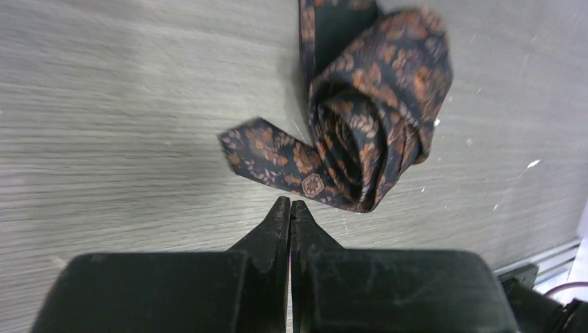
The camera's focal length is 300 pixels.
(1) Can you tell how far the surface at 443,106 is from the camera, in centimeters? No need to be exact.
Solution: 27 centimeters
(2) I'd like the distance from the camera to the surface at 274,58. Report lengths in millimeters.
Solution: 176 millimeters
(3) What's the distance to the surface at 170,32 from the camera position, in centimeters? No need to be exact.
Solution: 15 centimeters
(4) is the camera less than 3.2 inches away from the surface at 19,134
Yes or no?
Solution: No
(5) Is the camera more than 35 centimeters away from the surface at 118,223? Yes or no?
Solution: No
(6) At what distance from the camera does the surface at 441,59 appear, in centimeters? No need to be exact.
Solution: 18 centimeters
